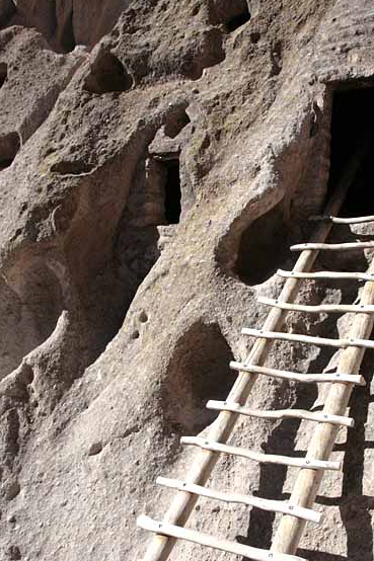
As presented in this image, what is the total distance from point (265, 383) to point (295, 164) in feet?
5.76

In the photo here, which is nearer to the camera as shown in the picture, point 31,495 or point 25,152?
point 31,495

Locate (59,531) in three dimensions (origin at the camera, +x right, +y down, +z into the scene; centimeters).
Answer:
(-88, 173, 521)

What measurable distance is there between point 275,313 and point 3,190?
12.0 ft

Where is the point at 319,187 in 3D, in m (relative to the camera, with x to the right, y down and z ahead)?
(1.04, -0.73, 5.95)

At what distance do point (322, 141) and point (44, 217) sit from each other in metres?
2.46

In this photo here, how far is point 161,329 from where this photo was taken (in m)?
5.61

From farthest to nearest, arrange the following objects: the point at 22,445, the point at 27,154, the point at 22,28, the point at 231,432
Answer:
the point at 22,28 > the point at 27,154 > the point at 22,445 > the point at 231,432

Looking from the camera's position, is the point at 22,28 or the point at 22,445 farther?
the point at 22,28

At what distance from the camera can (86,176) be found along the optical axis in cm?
671

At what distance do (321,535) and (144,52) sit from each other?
490 cm

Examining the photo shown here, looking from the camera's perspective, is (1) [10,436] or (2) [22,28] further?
(2) [22,28]

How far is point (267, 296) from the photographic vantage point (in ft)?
17.8

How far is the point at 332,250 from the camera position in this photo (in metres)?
5.70

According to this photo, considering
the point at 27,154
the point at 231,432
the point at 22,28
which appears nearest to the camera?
the point at 231,432

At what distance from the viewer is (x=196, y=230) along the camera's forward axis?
19.6 ft

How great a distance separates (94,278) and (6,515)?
2.22m

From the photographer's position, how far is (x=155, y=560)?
4020 mm

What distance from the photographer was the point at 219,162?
6257 millimetres

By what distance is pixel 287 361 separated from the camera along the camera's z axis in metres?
5.14

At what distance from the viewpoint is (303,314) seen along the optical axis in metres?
5.24

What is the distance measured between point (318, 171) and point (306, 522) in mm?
2890

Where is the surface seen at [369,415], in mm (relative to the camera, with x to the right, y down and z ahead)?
(1088, 806, 4444)
